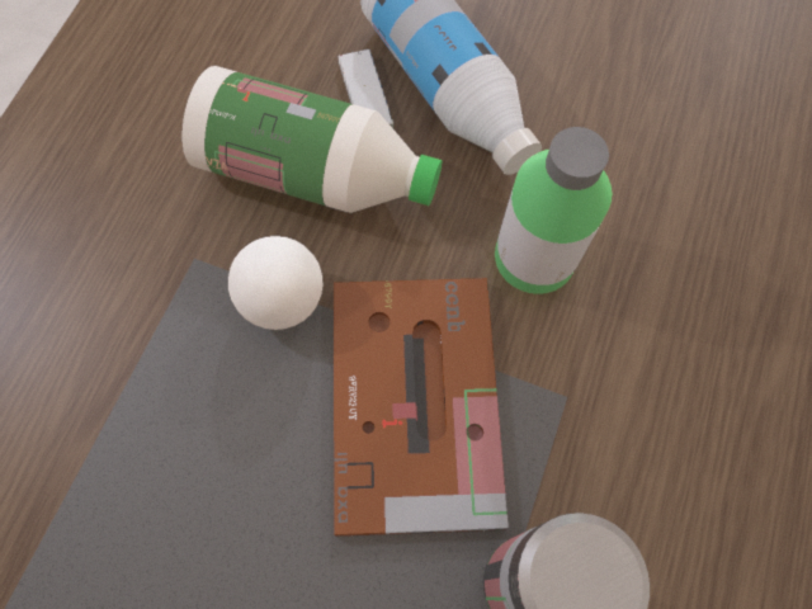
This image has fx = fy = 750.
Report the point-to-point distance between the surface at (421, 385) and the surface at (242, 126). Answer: 19 centimeters
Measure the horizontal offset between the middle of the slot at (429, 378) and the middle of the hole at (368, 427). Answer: 5 centimeters
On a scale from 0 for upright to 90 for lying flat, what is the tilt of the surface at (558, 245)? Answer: 0°
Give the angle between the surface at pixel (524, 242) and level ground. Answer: 90°
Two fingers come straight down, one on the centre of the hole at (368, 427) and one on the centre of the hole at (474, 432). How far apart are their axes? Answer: 6 centimeters
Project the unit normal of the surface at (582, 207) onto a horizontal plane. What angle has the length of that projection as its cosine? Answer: 30°
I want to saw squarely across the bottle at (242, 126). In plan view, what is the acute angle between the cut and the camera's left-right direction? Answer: 75°
